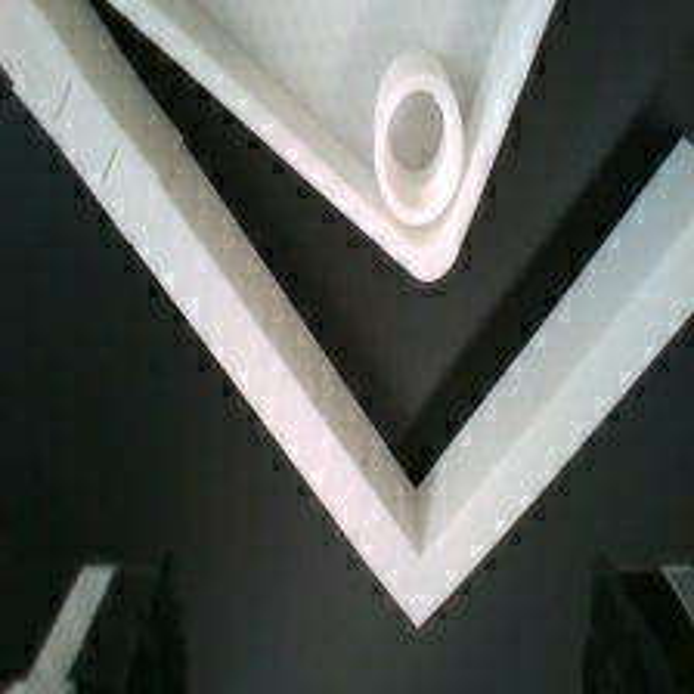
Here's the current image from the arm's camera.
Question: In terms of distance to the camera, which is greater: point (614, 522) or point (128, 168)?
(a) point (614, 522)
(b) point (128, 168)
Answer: (a)

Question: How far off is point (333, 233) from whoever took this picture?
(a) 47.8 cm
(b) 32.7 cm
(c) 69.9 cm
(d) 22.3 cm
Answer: (d)

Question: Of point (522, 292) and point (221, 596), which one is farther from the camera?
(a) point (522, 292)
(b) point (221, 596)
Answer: (b)

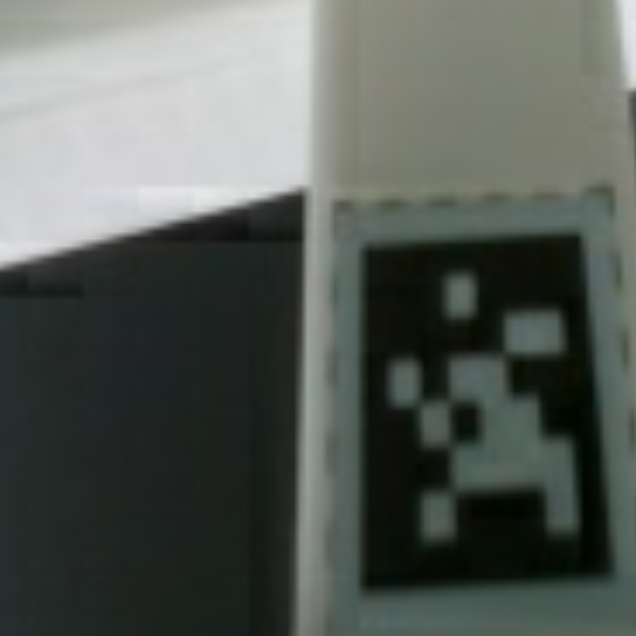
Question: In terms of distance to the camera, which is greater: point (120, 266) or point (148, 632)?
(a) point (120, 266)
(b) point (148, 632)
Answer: (b)

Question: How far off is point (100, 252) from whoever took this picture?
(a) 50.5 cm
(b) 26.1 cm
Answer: (b)

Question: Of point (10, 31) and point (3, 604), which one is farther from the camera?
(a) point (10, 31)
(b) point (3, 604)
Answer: (b)

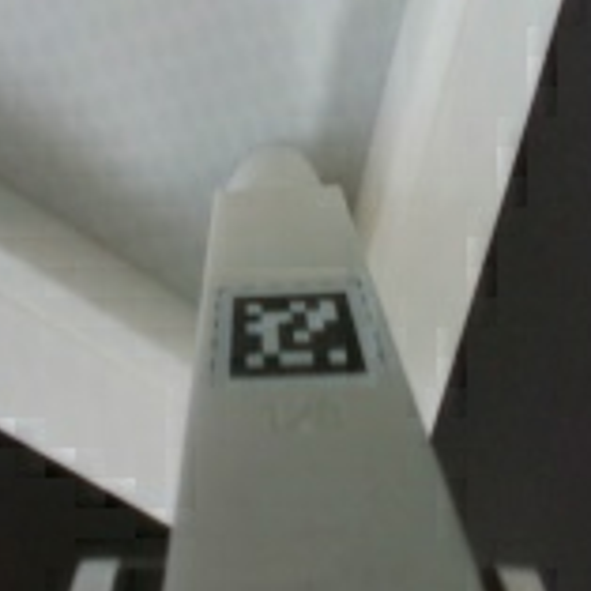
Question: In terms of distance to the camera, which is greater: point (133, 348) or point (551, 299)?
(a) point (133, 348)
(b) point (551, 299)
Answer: (b)

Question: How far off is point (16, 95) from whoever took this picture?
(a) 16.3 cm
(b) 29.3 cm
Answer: (a)

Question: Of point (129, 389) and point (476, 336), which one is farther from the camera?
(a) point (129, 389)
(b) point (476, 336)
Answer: (b)

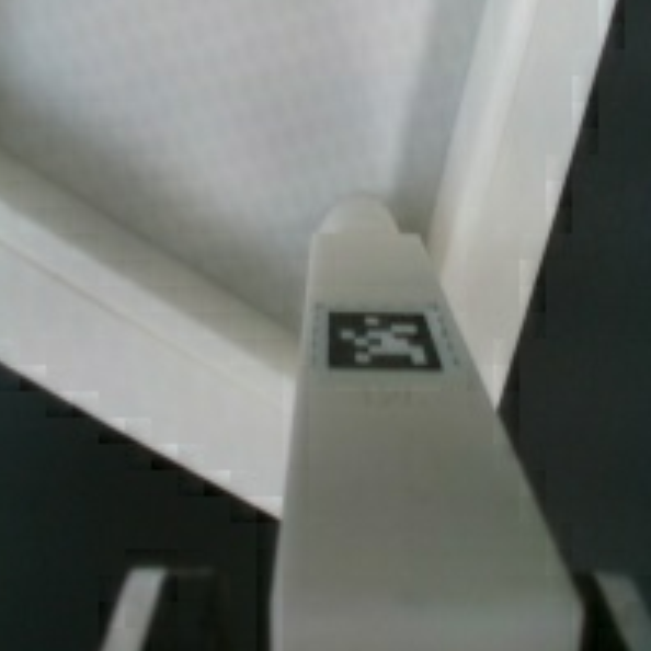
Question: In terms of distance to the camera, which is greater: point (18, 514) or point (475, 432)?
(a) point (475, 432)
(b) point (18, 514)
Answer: (b)

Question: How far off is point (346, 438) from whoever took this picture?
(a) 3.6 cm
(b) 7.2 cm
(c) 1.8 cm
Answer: (b)

